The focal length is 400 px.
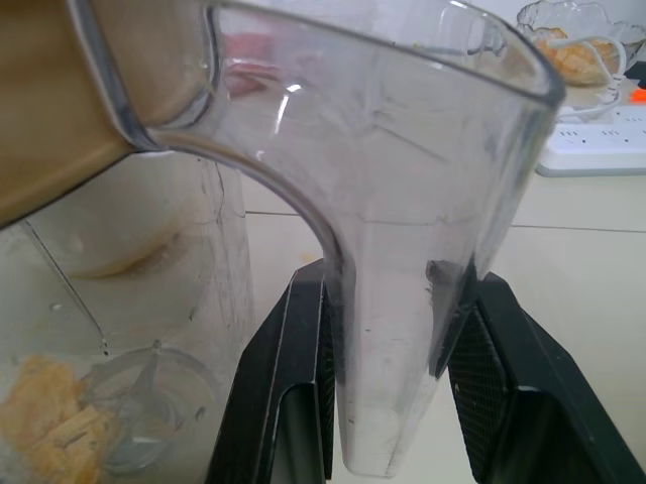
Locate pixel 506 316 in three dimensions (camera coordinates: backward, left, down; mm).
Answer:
(-67, -32, 13)

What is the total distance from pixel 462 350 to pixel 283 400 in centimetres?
3.4

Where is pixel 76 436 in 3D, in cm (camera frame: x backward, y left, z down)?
(-12.7, 7.8, 6.3)

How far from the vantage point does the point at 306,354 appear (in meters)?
0.062

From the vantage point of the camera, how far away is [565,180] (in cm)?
34.9

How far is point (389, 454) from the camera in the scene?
10.1 cm

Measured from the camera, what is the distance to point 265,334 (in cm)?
6.5

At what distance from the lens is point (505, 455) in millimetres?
62

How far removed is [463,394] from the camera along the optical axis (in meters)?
0.071

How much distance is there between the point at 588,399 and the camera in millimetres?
58

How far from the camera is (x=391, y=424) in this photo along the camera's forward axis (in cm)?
8.8

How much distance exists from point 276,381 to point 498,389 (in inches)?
1.34

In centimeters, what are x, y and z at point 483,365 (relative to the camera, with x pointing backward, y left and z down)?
(-6.4, -2.7, 2.0)

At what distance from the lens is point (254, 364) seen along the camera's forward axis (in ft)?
0.202
